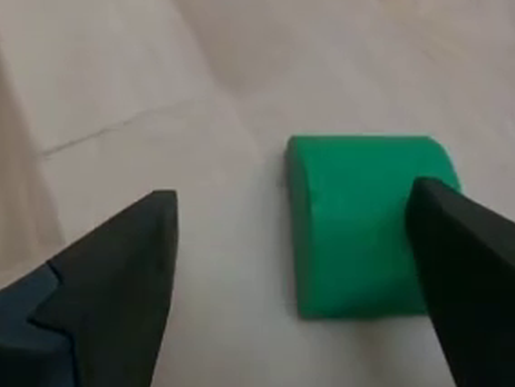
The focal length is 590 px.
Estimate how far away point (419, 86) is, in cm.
13.4
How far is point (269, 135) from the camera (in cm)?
12.7
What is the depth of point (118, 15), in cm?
13.7
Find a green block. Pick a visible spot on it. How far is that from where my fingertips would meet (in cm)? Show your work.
Where the fingertips would meet: at (298, 211), depth ≈ 10.9 cm
Green block: at (354, 173), depth ≈ 11.2 cm
Ahead = object depth − fingertip depth = 11.2 − 10.9 = 0.3 cm
Right of the fingertips ≈ 1.1 cm
Down from the fingertips ≈ -0.7 cm
Straight-line distance = √(ahead² + right² + down²) = √(0.3² + 1.1² + (-0.7)²) = 1.3 cm
